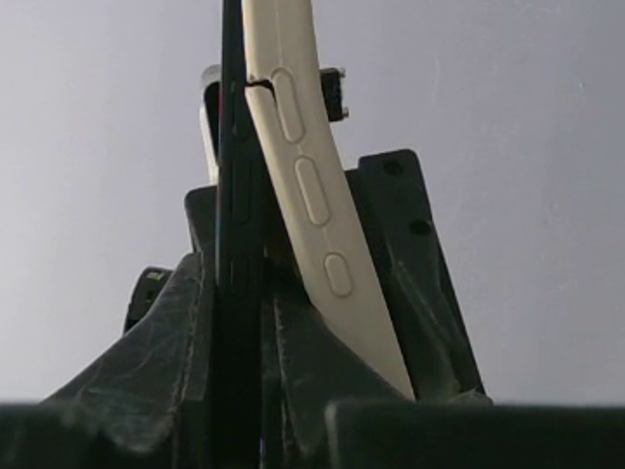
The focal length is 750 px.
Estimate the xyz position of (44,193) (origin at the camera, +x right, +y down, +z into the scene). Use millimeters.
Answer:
(-282, -43, 767)

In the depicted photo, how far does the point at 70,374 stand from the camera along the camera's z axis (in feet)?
2.62

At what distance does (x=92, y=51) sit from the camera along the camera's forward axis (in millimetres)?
740

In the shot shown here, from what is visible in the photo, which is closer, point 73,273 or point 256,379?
point 256,379

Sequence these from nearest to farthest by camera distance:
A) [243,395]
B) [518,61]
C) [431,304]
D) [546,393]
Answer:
[243,395]
[431,304]
[518,61]
[546,393]

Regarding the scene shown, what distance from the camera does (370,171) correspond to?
0.928 ft

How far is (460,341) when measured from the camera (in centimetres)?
20.3

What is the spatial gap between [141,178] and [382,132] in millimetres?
248

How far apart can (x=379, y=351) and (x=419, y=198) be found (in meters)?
0.15

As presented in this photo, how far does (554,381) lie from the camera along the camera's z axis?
77.0cm

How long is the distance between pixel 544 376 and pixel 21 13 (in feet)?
2.11

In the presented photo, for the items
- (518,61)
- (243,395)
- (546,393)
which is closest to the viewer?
(243,395)

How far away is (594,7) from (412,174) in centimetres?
51.9

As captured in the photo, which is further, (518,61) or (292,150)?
(518,61)

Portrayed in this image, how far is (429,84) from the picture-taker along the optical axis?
729 millimetres

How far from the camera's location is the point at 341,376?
0.09 meters

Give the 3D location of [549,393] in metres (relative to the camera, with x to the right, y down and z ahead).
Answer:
(0.233, 0.157, 0.773)

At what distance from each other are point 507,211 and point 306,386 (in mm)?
686

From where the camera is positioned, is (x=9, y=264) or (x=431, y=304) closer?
(x=431, y=304)

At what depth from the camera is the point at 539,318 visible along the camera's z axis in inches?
29.96

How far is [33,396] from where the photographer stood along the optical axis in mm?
805

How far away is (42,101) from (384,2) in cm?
36.0

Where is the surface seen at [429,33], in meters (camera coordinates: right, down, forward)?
(0.111, -0.193, 0.721)
